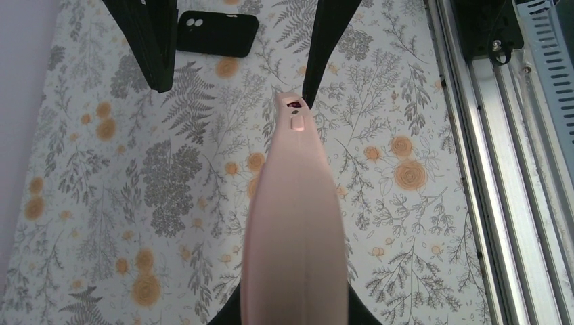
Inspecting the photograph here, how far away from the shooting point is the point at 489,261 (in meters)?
0.339

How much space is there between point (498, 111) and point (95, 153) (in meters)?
0.619

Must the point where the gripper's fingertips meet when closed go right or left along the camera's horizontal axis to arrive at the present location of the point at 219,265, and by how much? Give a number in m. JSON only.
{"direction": "left", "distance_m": 0.097}

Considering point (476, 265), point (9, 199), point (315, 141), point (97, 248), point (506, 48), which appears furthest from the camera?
point (9, 199)

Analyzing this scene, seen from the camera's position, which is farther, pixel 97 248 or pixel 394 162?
pixel 97 248

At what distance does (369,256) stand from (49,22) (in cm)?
75.7

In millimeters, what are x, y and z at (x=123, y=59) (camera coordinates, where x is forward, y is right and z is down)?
(539, -305, -189)

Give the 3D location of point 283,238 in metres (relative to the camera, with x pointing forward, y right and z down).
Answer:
(0.062, -0.001, 0.016)

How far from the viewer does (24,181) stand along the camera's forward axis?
520mm

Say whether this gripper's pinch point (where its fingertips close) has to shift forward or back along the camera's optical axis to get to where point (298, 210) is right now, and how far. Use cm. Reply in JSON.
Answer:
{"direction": "back", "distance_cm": 3.0}

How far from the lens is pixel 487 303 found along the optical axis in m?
0.328

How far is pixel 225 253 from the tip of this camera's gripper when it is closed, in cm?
33.7

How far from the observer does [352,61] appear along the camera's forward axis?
439 millimetres

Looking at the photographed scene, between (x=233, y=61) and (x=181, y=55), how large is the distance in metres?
0.104

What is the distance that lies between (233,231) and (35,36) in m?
0.563

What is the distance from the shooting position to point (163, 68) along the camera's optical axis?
173mm

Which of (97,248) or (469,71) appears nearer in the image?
(469,71)

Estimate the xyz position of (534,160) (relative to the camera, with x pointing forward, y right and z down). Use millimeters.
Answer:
(351, 299, -2)

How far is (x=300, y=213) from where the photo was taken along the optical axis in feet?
0.212

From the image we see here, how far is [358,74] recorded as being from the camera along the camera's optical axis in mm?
432

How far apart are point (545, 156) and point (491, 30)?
0.177 metres

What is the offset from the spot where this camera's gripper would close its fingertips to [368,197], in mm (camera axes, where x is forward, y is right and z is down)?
(290, 104, 12)

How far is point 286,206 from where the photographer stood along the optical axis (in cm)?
6.5

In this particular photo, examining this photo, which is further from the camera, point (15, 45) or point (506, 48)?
point (15, 45)

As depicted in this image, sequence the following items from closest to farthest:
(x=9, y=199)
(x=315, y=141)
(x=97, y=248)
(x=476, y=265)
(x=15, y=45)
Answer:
(x=315, y=141), (x=476, y=265), (x=97, y=248), (x=9, y=199), (x=15, y=45)

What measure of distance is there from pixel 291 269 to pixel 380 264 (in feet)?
1.112

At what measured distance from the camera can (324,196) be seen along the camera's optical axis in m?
0.068
